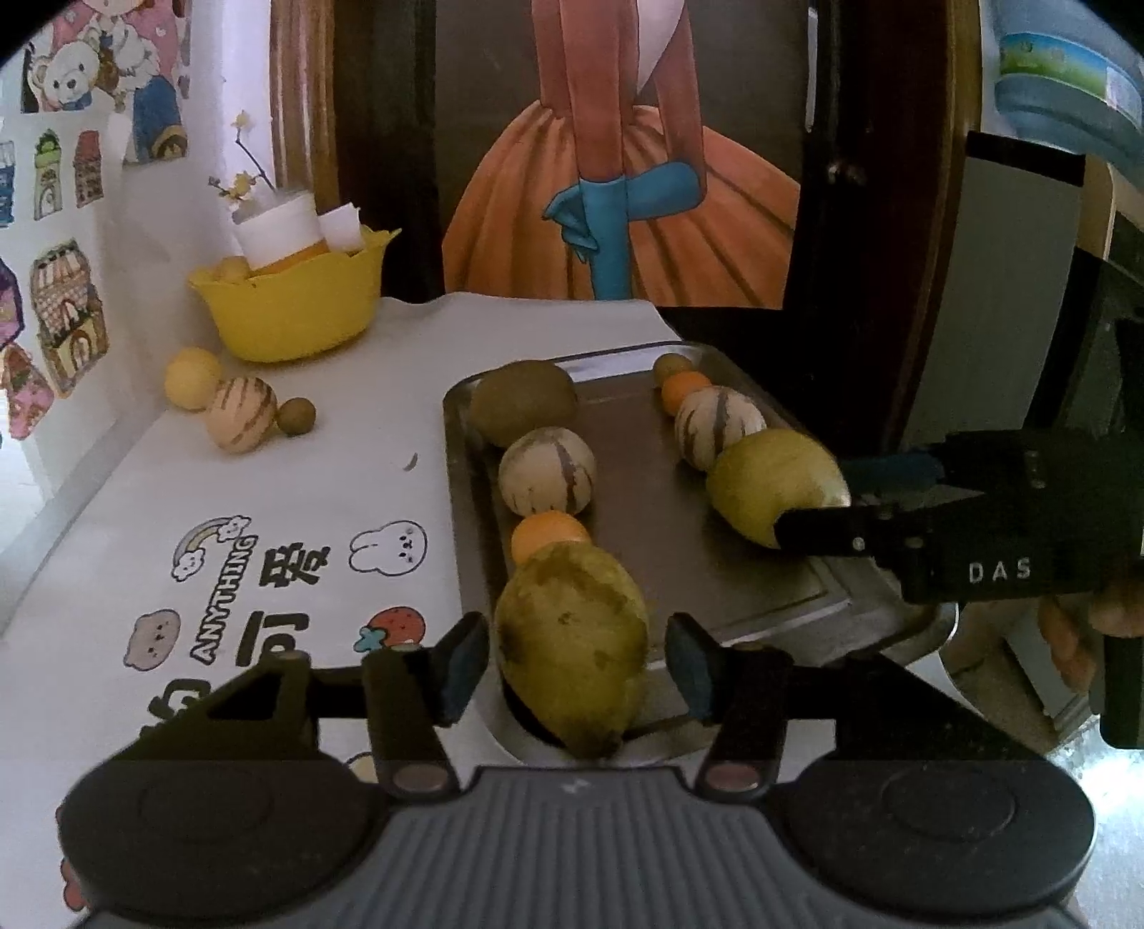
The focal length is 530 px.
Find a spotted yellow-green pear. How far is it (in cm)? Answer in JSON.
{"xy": [572, 639], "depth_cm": 14.4}
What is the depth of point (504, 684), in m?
0.173
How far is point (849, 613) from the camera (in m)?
0.202
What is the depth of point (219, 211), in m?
0.422
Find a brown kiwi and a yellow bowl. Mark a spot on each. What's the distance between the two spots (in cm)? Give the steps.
Brown kiwi: pixel (522, 400), depth ≈ 28.9 cm
Yellow bowl: pixel (297, 300), depth ≈ 37.9 cm
Difference across the image ≈ 23.3 cm
Depth difference = 37.9 − 28.9 = 9.0 cm
Straight-line distance = √(difference across the image² + depth difference²) = √(23.3² + 9.0²) = 25.0 cm
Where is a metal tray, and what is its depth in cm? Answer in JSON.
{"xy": [715, 564], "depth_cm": 23.5}
